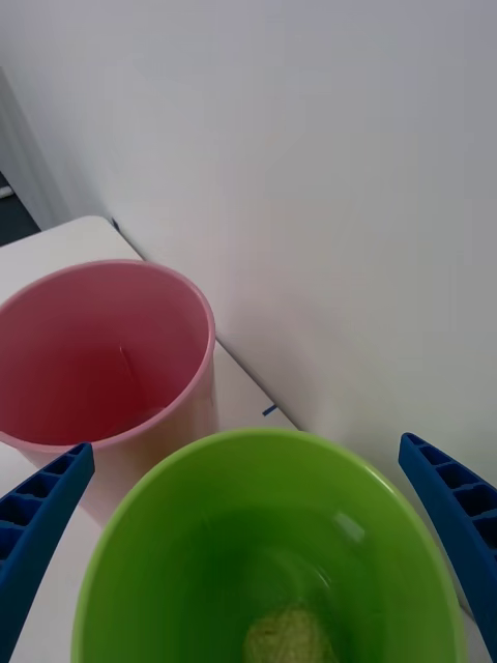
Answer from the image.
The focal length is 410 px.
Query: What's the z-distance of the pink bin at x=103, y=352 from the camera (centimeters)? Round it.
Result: 39 cm
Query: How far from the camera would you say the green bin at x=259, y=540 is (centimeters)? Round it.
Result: 31 cm
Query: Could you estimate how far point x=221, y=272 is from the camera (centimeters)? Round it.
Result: 47 cm
